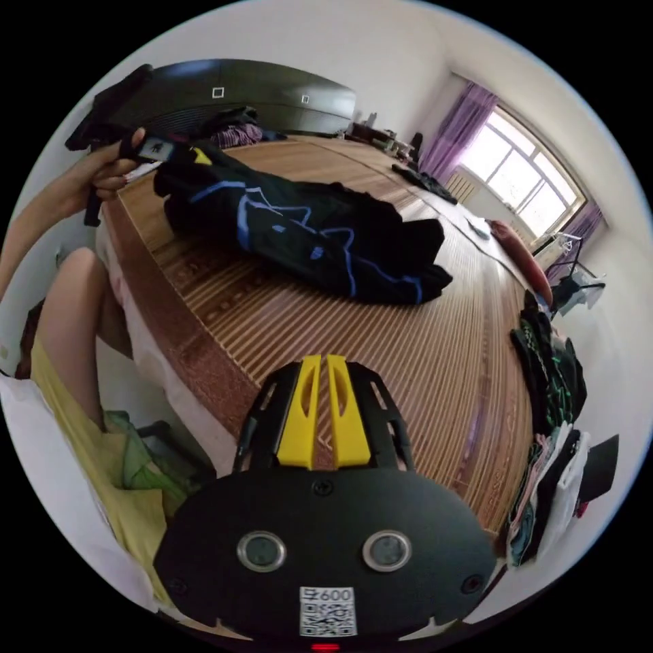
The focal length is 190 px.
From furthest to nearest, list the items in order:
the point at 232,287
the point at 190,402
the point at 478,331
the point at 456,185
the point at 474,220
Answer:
the point at 456,185 > the point at 474,220 > the point at 478,331 > the point at 232,287 > the point at 190,402

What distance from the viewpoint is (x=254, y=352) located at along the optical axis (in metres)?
0.278

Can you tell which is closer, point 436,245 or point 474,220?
point 436,245

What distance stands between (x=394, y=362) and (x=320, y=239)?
29.4cm

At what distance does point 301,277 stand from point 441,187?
1.985 m

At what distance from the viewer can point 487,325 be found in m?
0.479

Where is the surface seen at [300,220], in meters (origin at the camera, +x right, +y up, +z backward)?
(-0.052, 0.263, -0.391)

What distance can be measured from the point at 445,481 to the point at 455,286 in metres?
0.552

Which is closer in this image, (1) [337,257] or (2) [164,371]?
(2) [164,371]

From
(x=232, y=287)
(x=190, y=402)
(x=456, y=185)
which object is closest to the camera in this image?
(x=190, y=402)

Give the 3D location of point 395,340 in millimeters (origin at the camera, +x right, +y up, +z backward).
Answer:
(143, -11, -359)

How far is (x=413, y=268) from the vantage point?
1.336ft

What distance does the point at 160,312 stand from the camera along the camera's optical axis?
10.07 inches

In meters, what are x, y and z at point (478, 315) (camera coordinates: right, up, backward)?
(0.499, 0.060, -0.490)

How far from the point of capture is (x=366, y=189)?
0.670m

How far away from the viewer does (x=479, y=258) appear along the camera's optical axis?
74.7 centimetres

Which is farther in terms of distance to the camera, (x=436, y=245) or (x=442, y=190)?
(x=442, y=190)

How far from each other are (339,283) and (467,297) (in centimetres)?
47.4

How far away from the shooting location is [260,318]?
303 millimetres

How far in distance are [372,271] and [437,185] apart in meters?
1.800

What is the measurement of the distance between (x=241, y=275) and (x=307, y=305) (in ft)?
0.443

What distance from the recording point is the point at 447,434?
29.0 cm

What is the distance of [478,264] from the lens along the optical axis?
702 millimetres
